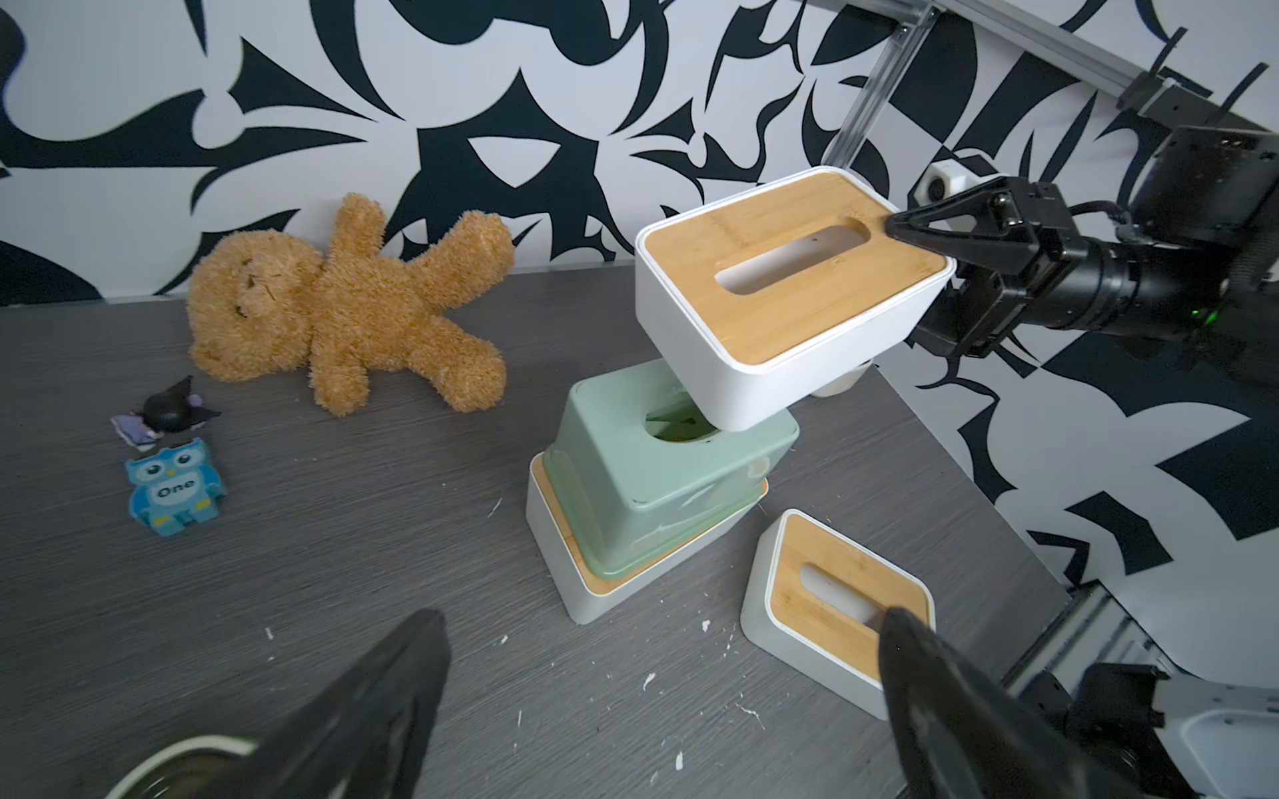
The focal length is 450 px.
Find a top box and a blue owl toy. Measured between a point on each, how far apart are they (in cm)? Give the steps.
Top box: at (779, 289), depth: about 25.5 cm
Blue owl toy: at (175, 478), depth: about 37.3 cm
Difference across the image: about 48.7 cm
Depth difference = 37.3 - 25.5 = 11.8 cm
Straight-line distance = sqrt(difference across the image^2 + depth difference^2) = sqrt(48.7^2 + 11.8^2) = 50.1 cm
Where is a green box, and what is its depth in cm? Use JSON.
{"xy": [650, 475], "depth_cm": 30.2}
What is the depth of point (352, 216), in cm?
47.0
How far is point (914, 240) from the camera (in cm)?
27.6
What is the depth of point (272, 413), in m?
0.448
